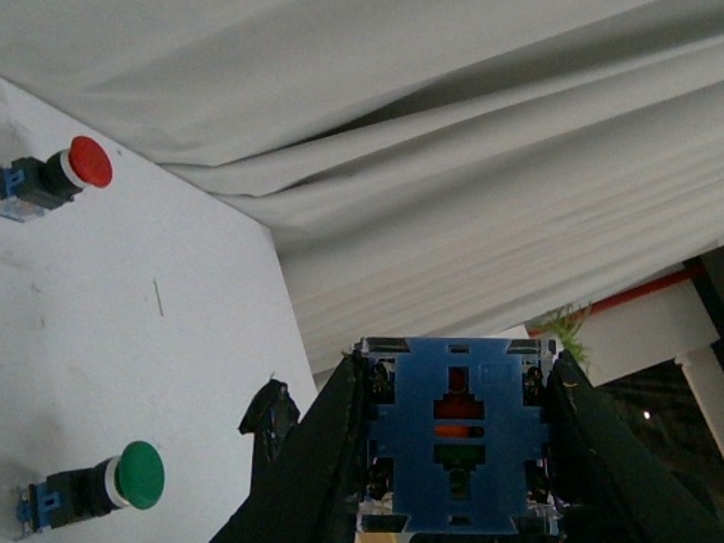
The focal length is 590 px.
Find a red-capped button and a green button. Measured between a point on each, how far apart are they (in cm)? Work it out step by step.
Red-capped button: at (90, 163), depth ≈ 41.0 cm
Green button: at (139, 472), depth ≈ 33.5 cm
Difference in the image plane ≈ 19.8 cm
Depth difference = 41.0 - 33.5 = 7.5 cm
Straight-line distance = √(difference in the image plane² + depth difference²) = √(19.8² + 7.5²) = 21.2 cm
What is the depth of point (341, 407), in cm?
8.2
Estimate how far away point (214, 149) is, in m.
0.649
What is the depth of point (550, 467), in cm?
9.0
